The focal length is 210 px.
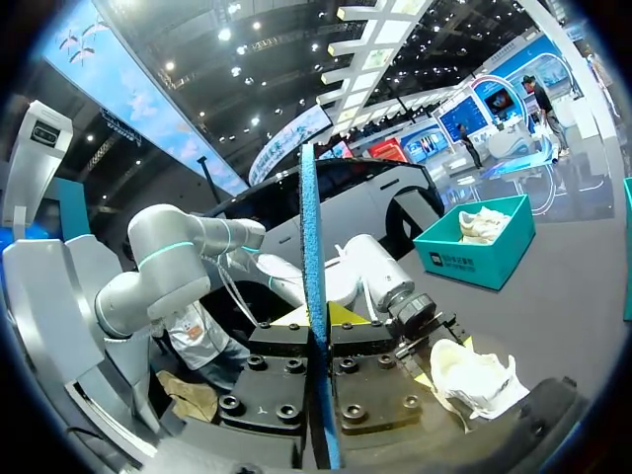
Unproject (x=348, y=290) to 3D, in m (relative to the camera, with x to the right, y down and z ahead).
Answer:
(0.055, 0.127, 0.405)

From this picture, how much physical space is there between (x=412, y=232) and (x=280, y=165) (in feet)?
15.49

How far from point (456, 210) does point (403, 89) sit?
28.157 feet

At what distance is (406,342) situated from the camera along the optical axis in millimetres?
313

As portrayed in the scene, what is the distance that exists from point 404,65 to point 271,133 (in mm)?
5753

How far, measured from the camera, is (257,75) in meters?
4.41

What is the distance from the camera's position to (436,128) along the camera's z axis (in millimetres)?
6284

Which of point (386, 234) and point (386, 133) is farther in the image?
point (386, 133)

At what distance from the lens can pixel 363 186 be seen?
272.7cm

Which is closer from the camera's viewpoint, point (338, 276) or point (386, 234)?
point (338, 276)

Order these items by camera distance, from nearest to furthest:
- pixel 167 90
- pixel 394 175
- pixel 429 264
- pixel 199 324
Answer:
pixel 429 264 → pixel 199 324 → pixel 394 175 → pixel 167 90

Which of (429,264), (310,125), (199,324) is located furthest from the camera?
(310,125)

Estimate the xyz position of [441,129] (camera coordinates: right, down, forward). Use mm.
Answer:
(4366, -3515, 6036)

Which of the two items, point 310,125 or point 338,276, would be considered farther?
point 310,125

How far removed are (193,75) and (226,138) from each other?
2.66 metres

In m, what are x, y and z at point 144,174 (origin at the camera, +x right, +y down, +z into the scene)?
(-5.633, -1.699, 4.775)

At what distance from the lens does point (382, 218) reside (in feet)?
9.12

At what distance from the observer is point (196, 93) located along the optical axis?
387.2 centimetres

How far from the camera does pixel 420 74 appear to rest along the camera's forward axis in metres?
6.24

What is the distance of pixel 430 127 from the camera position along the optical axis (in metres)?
6.39

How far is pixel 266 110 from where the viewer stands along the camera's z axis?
18.810 ft

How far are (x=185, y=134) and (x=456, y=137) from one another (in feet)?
28.80

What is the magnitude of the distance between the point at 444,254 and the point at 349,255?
326 millimetres
